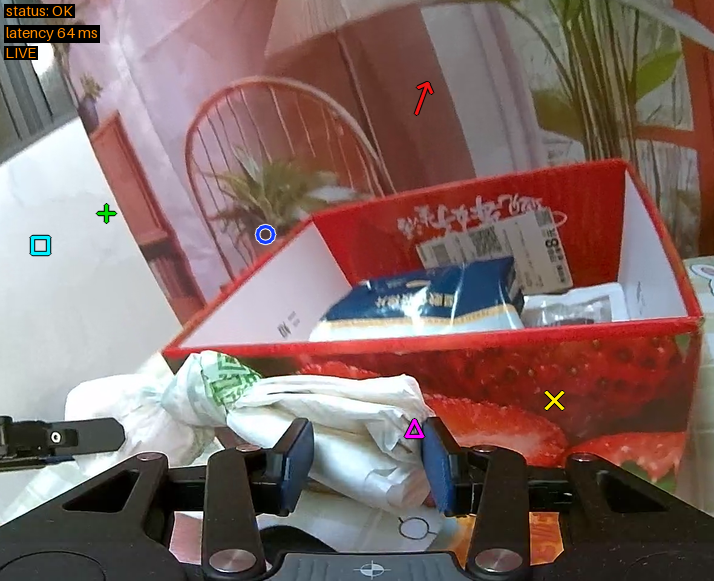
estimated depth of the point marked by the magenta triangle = 12.5 cm.
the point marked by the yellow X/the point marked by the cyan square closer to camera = The point marked by the yellow X.
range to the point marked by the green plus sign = 110.0 cm.
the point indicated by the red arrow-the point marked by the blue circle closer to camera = The point indicated by the red arrow.
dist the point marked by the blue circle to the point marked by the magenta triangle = 66.7 cm.
